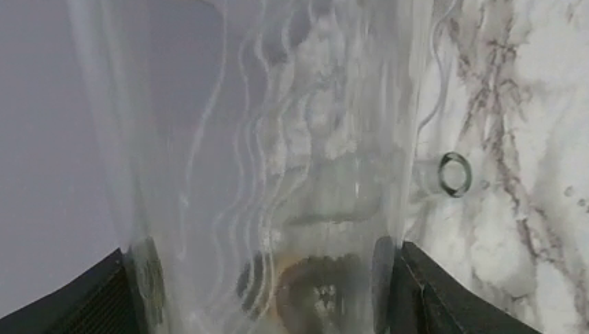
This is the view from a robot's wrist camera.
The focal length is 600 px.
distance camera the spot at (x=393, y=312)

approx. 15 cm

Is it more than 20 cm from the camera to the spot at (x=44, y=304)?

no

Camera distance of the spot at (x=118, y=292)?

approx. 12 cm

